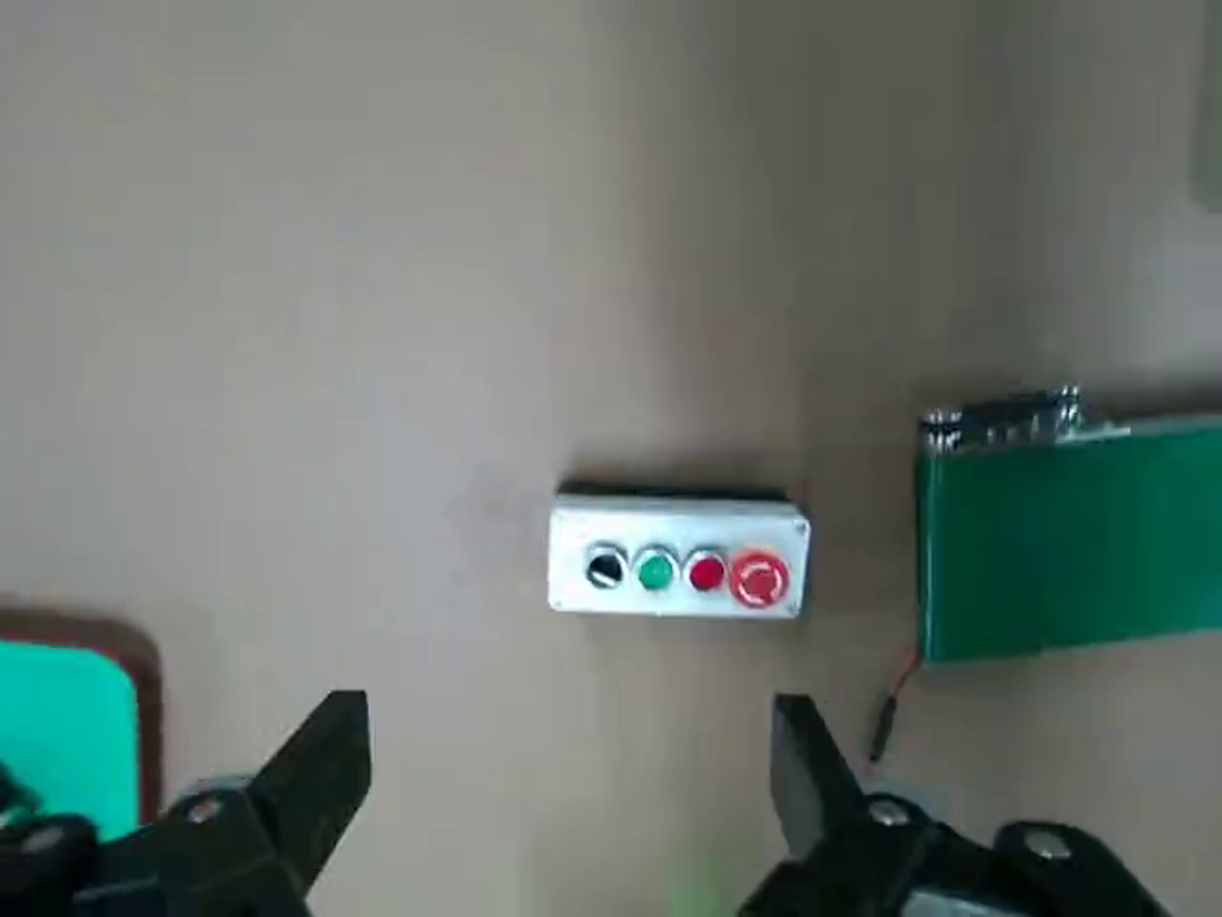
Question: How wide is the control box from the gripper's point of view? Round it. Don't use digits.
Answer: eight centimetres

Question: Length of the control box (longest side)? Round it. Don't use digits.
Answer: seventeen centimetres

